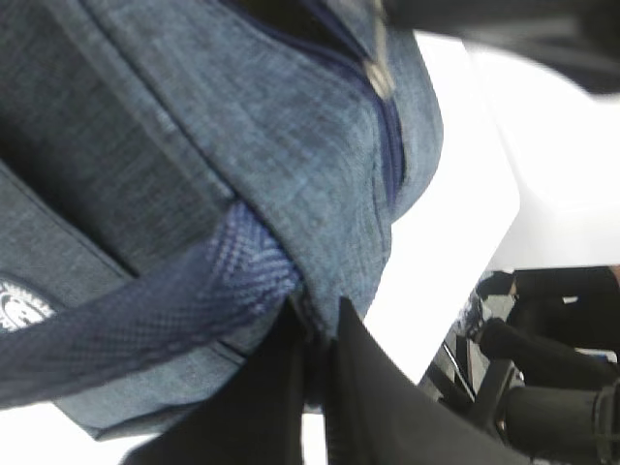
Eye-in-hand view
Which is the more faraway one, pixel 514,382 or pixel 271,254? Pixel 514,382 is further.
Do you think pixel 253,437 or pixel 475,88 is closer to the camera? The nearer one is pixel 253,437.
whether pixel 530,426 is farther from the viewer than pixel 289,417 Yes
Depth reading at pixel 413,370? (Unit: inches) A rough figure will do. It's roughly 18 inches from the lens.
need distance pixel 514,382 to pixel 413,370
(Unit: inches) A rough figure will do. Approximately 5 inches.
